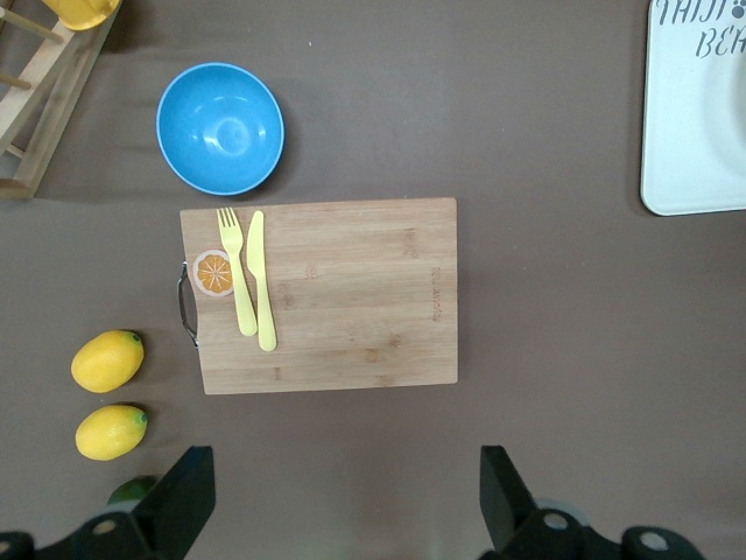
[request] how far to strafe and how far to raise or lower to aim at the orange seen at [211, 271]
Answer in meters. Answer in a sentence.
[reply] You point straight at the orange seen at [211, 271] after moving 0.189 m to the left and 0.045 m up.
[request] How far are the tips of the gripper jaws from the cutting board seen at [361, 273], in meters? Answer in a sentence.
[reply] Distance from the claw tips to the cutting board seen at [361, 273] is estimated at 0.395 m.
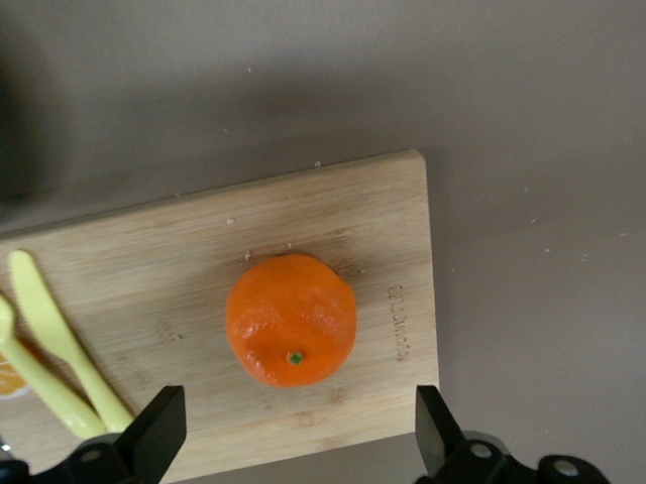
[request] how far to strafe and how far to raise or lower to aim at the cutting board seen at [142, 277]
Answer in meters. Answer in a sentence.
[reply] You point straight at the cutting board seen at [142, 277] after moving 0.100 m to the left and 0.037 m up.
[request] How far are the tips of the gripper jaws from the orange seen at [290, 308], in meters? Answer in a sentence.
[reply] Distance from the claw tips to the orange seen at [290, 308] is estimated at 0.044 m.
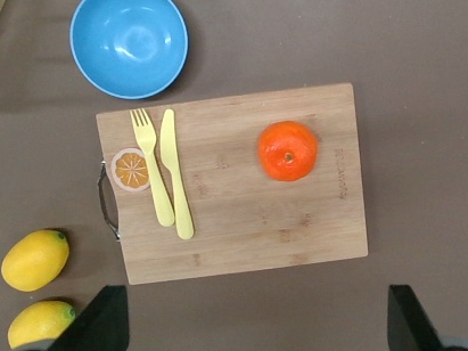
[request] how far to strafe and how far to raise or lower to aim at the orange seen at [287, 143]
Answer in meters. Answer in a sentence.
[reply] You point straight at the orange seen at [287, 143] after moving 0.010 m to the right and 0.014 m up.
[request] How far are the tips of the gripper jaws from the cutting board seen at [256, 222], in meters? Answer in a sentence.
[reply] Distance from the claw tips to the cutting board seen at [256, 222] is estimated at 0.429 m.
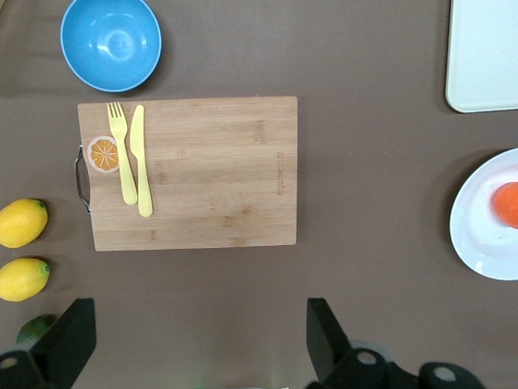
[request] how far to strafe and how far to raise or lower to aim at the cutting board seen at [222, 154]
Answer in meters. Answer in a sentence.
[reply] You point straight at the cutting board seen at [222, 154] after moving 0.007 m to the right and 0.052 m up.
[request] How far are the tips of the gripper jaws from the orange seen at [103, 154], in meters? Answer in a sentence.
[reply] Distance from the claw tips to the orange seen at [103, 154] is estimated at 0.427 m.
